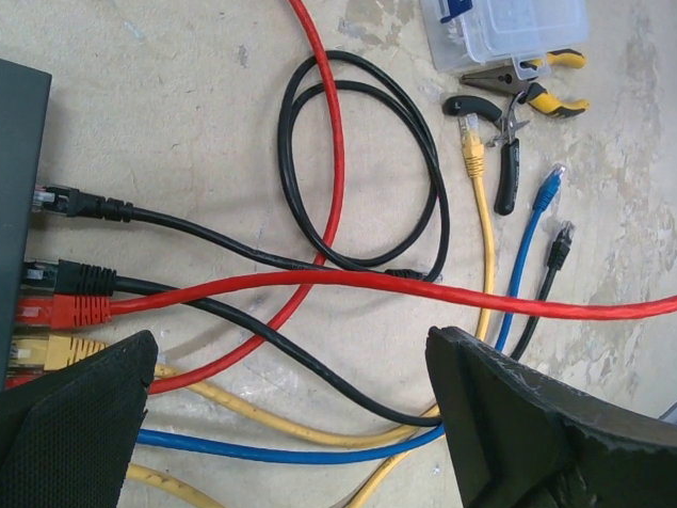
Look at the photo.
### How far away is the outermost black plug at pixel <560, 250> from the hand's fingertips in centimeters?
30.8 centimetres

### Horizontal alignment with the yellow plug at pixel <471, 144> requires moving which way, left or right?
Right

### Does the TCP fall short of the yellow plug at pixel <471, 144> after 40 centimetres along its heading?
Nope

